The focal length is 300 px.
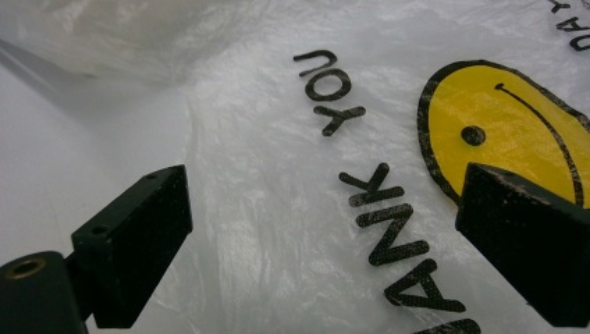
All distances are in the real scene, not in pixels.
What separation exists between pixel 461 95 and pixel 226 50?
15.7 cm

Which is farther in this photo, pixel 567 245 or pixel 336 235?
pixel 336 235

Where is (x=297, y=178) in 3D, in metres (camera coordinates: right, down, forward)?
(0.002, 0.006, 0.159)

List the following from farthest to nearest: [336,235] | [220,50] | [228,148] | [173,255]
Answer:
[220,50], [228,148], [336,235], [173,255]

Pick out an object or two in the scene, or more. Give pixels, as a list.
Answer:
- clear plastic bag (292, 173)

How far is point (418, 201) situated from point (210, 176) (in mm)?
108

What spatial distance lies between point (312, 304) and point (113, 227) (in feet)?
0.30

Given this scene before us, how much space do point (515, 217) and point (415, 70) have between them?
0.437 feet

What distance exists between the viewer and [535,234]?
0.07 m

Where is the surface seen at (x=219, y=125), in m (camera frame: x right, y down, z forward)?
(-0.045, -0.025, 0.183)

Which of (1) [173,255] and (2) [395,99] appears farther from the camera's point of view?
(2) [395,99]

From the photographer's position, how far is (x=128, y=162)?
17.8 cm

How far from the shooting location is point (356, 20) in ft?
0.69

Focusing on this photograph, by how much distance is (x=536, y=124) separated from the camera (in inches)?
6.22

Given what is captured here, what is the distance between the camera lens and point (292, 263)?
13.7cm

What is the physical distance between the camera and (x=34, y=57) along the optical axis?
243 mm

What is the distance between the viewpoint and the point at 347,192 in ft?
0.50

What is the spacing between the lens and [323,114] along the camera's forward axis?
177 mm
